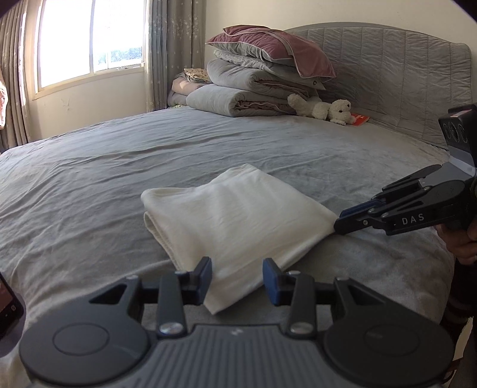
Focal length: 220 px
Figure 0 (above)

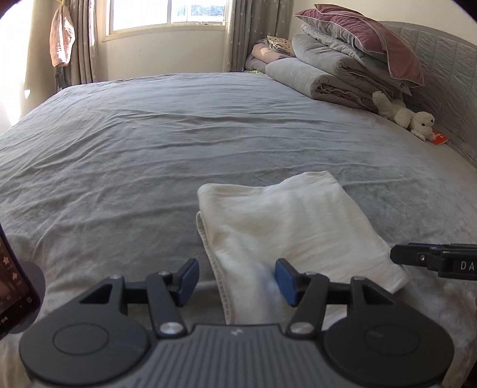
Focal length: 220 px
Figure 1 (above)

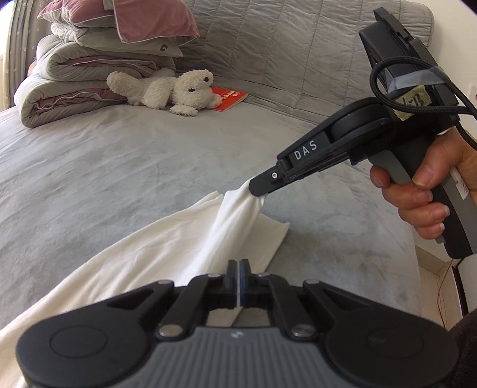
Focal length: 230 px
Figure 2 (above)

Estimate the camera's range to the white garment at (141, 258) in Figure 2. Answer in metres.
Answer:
0.175 m
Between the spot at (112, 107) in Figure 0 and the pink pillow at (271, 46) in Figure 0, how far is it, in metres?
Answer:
2.025 m
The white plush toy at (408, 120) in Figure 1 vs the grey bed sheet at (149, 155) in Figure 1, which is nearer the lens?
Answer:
the grey bed sheet
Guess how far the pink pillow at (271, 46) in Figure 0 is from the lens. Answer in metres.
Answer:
0.759 m
